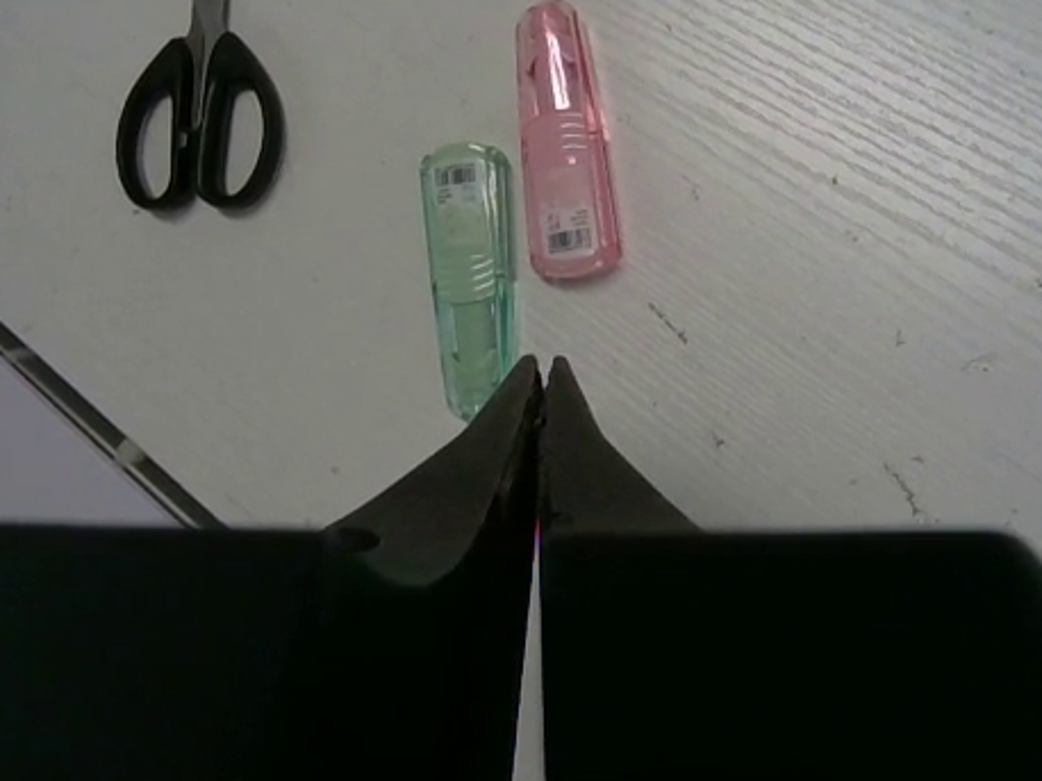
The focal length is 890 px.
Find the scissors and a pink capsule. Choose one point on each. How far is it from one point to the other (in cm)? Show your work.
Scissors: at (203, 69), depth: about 31.1 cm
Pink capsule: at (572, 224), depth: about 26.1 cm
Difference in the image plane: about 14.2 cm
Depth difference = 31.1 - 26.1 = 5.0 cm
Total distance = sqrt(difference in the image plane^2 + depth difference^2) = sqrt(14.2^2 + 5.0^2) = 15.1 cm
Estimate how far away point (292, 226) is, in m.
0.30
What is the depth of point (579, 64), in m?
0.27
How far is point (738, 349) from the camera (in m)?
0.26
